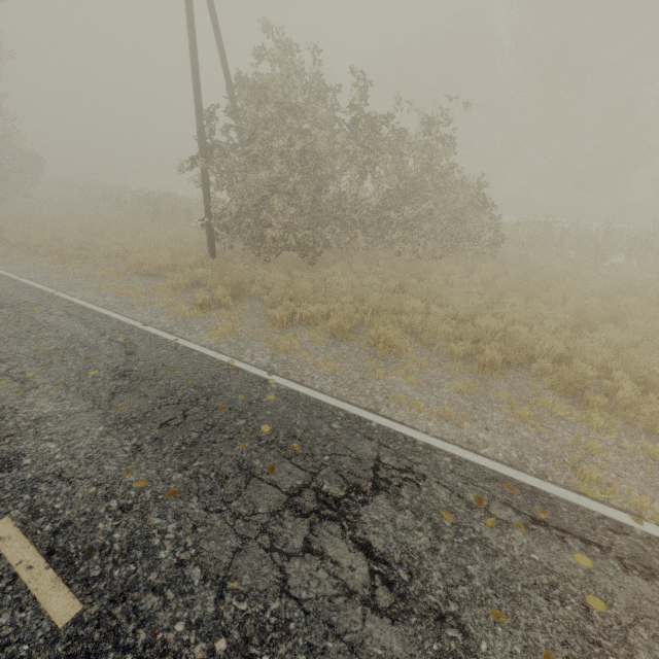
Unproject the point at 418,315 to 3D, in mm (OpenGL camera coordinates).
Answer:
(2262, 353, -8367)

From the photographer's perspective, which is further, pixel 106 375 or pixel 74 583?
pixel 106 375

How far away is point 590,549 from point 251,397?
4530 mm

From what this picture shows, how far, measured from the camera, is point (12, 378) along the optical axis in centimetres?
557

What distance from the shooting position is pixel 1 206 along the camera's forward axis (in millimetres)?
25562

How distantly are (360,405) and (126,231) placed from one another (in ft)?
57.0

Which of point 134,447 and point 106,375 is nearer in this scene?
point 134,447

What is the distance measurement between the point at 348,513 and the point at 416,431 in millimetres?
1710

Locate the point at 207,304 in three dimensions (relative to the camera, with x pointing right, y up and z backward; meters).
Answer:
(-3.34, 0.69, -9.03)

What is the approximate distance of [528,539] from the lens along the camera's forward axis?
134 inches

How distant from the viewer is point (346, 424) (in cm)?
487

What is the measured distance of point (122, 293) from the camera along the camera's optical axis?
976cm

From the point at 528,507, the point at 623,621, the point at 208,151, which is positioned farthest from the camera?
the point at 208,151

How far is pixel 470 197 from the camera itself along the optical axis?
1235 cm

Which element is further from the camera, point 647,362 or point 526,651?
point 647,362

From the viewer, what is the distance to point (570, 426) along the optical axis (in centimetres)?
520

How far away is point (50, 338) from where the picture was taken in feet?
22.7

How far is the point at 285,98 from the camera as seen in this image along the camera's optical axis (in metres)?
11.2

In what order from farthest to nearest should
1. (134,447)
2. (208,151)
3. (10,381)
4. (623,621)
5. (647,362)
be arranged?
1. (208,151)
2. (647,362)
3. (10,381)
4. (134,447)
5. (623,621)

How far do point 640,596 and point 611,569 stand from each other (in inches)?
9.5

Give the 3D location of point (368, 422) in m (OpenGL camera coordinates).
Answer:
(0.58, -1.40, -4.94)

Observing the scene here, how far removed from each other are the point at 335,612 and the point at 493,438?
131 inches
